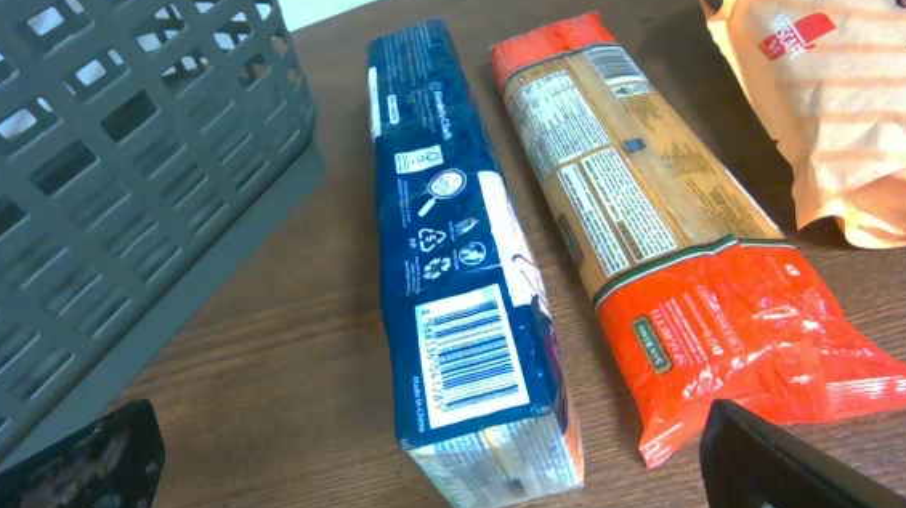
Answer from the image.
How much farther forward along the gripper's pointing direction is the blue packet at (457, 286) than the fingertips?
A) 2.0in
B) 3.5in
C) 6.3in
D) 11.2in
B
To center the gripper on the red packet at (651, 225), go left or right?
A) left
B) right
B
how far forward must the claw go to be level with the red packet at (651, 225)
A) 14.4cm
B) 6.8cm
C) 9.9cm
A
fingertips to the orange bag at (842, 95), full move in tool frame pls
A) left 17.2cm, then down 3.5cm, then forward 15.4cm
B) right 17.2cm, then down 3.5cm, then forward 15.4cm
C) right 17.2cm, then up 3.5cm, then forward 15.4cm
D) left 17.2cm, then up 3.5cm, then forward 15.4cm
C
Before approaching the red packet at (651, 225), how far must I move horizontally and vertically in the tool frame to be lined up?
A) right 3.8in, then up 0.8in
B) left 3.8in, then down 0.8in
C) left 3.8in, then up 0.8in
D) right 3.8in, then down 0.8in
D
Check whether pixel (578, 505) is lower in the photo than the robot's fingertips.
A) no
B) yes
B
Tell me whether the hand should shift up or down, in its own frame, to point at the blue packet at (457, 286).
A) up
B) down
B
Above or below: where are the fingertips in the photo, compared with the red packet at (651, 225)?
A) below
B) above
A
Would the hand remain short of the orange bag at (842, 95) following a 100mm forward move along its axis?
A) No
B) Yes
B
